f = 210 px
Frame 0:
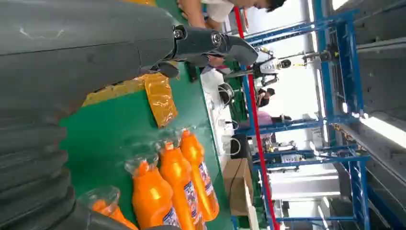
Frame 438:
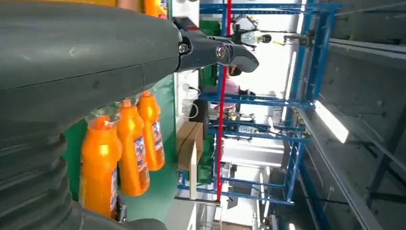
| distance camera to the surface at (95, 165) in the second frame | 39.4 centimeters |
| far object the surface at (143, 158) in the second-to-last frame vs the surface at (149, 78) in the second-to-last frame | The surface at (149, 78) in the second-to-last frame |
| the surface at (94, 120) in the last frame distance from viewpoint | 40.2 centimeters |
